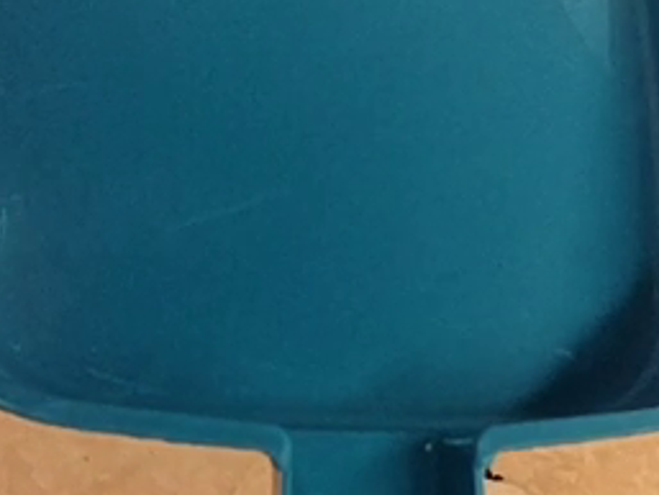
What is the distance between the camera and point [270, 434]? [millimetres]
86
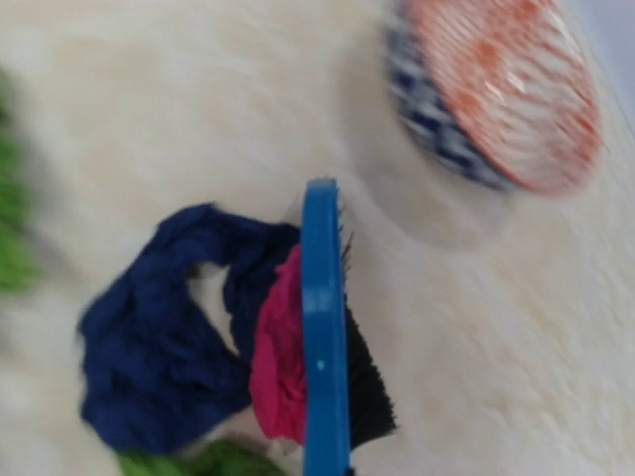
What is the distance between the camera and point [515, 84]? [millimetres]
245
